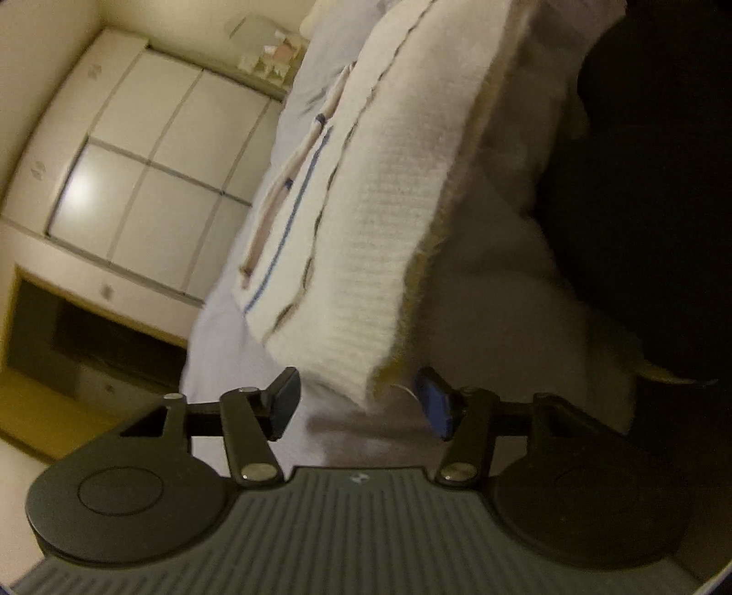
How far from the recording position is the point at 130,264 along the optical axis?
6.725 feet

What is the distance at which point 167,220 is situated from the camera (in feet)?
7.010

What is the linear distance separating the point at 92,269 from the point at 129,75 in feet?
5.106

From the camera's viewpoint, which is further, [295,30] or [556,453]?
[295,30]

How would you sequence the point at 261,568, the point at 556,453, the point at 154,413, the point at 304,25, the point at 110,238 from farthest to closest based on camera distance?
the point at 110,238 → the point at 304,25 → the point at 154,413 → the point at 556,453 → the point at 261,568

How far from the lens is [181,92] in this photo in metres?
2.021

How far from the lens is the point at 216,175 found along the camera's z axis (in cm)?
224.2

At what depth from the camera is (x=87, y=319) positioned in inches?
109.00

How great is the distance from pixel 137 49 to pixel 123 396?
3378mm

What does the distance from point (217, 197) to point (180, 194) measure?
28.9 centimetres

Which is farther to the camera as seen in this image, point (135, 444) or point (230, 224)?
point (230, 224)

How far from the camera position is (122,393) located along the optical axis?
9.389ft

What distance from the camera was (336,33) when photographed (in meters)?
0.717

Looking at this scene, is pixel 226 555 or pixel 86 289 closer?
pixel 226 555

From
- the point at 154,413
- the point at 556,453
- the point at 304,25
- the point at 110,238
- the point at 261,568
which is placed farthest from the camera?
the point at 110,238

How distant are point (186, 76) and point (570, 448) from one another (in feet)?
9.801

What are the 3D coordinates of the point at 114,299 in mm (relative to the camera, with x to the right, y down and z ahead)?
(-1795, 48, 1977)

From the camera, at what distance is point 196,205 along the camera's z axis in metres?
2.214

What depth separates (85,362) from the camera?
8.770 feet

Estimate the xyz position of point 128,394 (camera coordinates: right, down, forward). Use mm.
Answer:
(-2516, 1093, 2895)

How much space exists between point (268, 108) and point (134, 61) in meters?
1.294

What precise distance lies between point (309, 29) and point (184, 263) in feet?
5.875

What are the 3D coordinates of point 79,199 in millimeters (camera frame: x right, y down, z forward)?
(-2109, -692, 1801)
